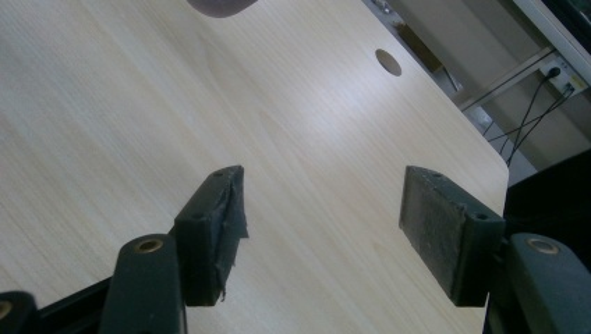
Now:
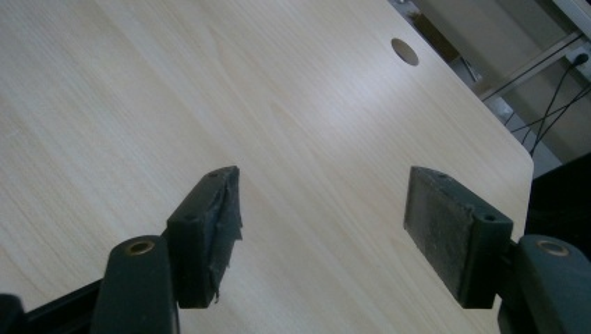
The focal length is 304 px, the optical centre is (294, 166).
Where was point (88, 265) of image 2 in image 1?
[76, 267]
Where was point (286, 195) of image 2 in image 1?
[272, 200]
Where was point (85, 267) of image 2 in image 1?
[73, 270]
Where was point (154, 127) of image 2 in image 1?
[143, 132]
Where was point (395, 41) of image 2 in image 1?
[379, 52]
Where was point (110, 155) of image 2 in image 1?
[100, 159]
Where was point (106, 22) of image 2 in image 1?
[97, 28]
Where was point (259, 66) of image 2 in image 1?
[248, 73]
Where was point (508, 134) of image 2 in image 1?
[485, 142]
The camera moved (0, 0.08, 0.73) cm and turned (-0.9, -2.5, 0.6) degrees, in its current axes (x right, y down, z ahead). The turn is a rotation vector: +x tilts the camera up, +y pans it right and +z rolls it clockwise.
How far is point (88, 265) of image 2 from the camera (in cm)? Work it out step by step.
Same point in image 1: (76, 267)
Lens distortion: small
With the camera's turn undone = (76, 267) rotated by (0.9, 2.5, -0.6) degrees = (98, 261)
Shift in x = 98 - 88 = 10 px
Pixels from centre = 98 - 294 = -196 px
Depth = (focal length * move right - pixels from centre * move ahead) / shift = (304 * 0 - (-196) * 0.73) / 10 = (0 - (-143.08)) / 10 = 143.08 / 10 = 14.3 cm
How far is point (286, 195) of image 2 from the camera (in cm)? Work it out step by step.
Same point in image 1: (272, 200)
Lens distortion: small
With the camera's turn undone = (272, 200) rotated by (0.9, 2.5, -0.6) degrees = (286, 195)
Shift in x = 286 - 286 = 0 px, too small to triangulate
Estimated depth ≈ 21.5 cm
